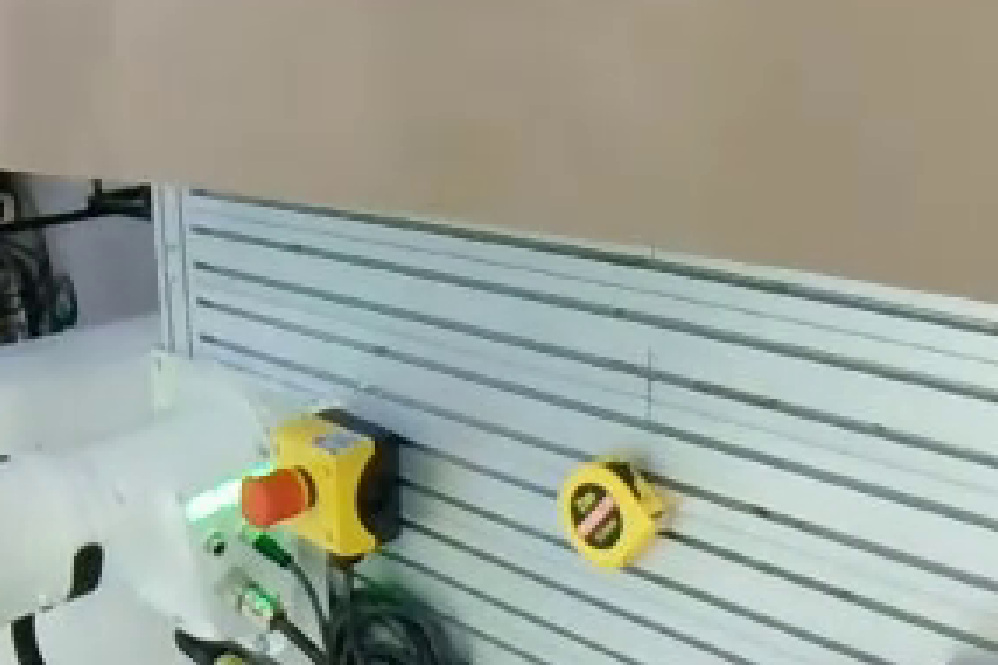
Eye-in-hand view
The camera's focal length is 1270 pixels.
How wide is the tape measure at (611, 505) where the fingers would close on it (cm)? Approx. 6 cm.
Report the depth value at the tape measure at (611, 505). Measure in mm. Approx. 706 mm.
